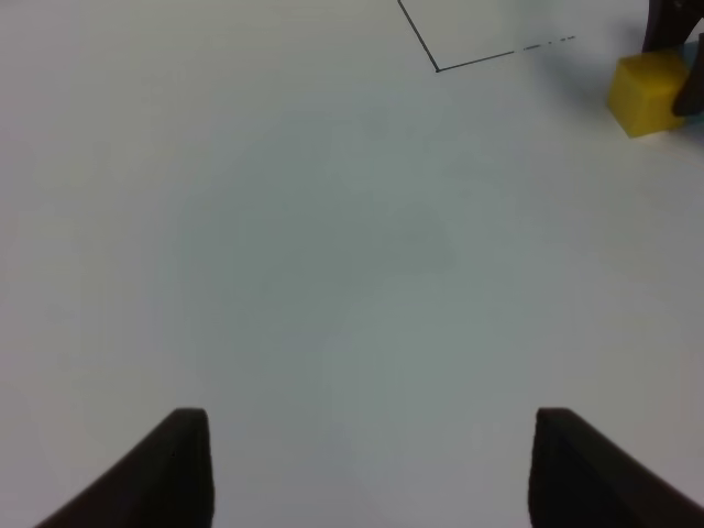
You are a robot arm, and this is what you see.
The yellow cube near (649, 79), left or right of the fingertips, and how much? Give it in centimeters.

19.8 to the right

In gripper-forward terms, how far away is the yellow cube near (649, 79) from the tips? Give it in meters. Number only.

0.371

